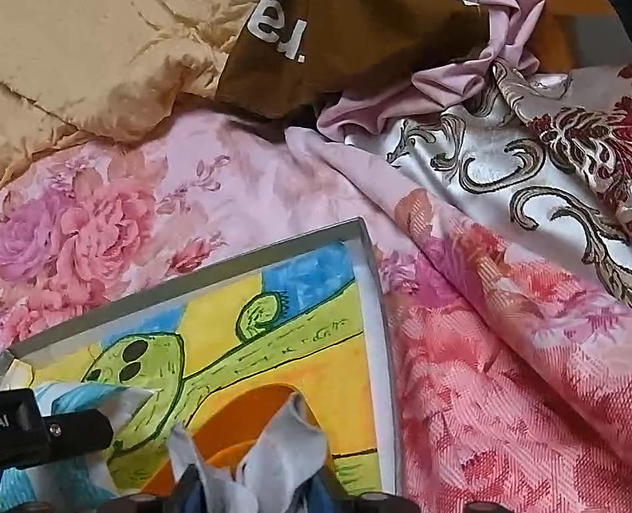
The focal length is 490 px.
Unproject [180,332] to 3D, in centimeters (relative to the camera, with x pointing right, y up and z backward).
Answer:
(-10.2, -5.7, -36.3)

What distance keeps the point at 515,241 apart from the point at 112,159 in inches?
20.29

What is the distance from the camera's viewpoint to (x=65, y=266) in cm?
51.8

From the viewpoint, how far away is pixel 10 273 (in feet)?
1.726

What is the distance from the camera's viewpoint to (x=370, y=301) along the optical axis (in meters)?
0.311

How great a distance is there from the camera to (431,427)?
0.705 ft

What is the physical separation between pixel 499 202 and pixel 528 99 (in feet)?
0.299

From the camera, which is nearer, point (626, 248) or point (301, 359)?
point (626, 248)

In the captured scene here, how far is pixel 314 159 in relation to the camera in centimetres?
46.7

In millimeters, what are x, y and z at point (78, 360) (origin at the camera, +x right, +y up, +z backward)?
(-207, -86, -392)

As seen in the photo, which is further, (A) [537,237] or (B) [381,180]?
(B) [381,180]

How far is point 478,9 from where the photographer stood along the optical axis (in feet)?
1.156

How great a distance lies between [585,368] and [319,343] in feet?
0.547

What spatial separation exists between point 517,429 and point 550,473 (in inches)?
1.11

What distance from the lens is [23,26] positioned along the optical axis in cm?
70.1

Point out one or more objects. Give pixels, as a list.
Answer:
- packet (64, 401)
- crumpled grey cloth (278, 481)

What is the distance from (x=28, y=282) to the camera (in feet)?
1.703

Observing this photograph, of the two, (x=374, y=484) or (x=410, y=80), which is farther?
(x=410, y=80)
